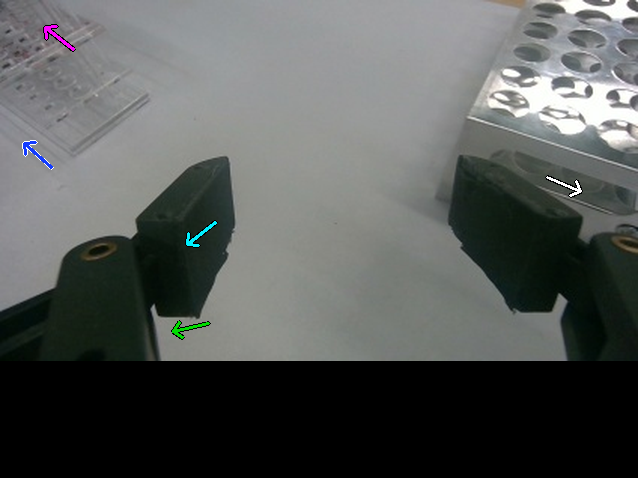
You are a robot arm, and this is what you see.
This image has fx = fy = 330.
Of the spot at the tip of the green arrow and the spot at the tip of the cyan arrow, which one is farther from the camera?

the spot at the tip of the green arrow

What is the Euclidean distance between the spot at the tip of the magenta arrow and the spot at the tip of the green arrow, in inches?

approximately 9.7 in

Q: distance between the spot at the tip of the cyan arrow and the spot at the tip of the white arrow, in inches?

approximately 6.7 in

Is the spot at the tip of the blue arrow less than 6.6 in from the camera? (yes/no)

no

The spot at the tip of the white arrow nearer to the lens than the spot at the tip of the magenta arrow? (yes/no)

yes

